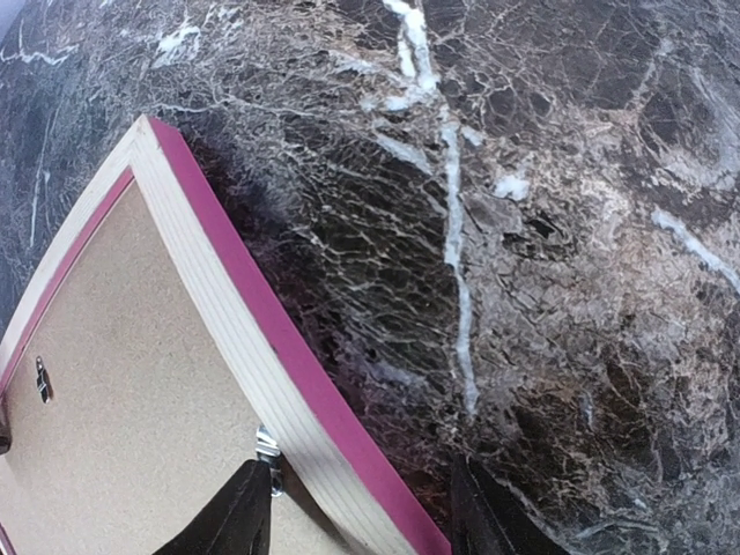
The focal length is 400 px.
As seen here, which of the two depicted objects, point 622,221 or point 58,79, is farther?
point 58,79

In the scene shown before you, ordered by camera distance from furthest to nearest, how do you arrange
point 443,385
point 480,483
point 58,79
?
point 58,79 > point 443,385 > point 480,483

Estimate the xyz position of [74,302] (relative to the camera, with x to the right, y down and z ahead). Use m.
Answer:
(-0.119, 0.010, 0.136)

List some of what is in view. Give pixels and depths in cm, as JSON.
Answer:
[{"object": "rails", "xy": [268, 445], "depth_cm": 9.9}, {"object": "rail", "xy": [249, 334], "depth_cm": 9.8}]

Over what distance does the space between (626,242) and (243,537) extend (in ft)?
0.382

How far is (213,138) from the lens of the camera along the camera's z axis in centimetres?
13.2

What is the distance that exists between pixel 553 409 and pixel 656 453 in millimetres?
35

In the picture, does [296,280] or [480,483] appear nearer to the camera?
[480,483]

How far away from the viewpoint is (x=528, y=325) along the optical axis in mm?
94

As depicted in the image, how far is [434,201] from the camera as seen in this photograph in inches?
4.10

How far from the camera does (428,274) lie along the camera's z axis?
0.103 metres

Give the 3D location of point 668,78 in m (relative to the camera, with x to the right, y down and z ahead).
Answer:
(0.092, -0.060, 0.083)

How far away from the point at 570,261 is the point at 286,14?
5.18 inches

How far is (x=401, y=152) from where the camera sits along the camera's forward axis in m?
0.108

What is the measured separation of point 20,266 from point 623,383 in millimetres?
295

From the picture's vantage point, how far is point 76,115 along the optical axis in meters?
0.171

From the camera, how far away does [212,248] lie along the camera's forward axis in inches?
4.09

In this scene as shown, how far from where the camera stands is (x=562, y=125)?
0.094 m
